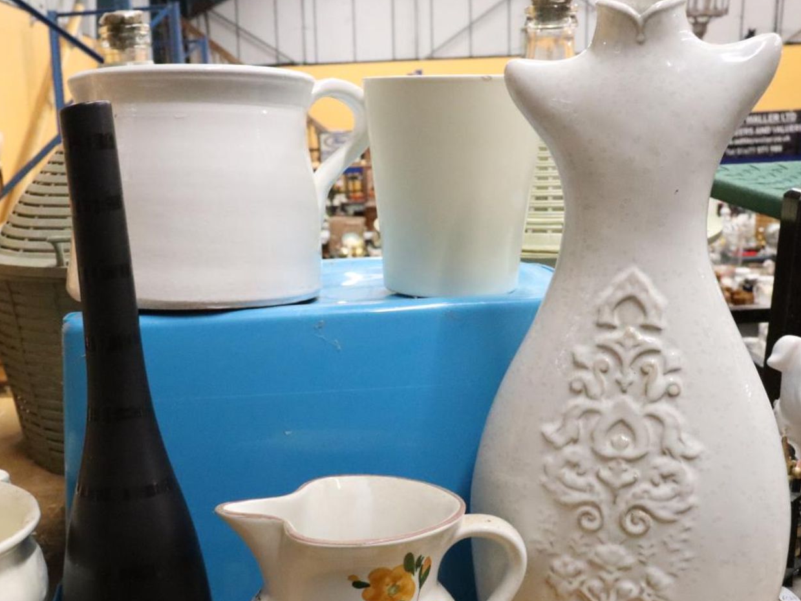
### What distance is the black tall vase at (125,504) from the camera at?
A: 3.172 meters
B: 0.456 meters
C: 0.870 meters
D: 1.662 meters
C

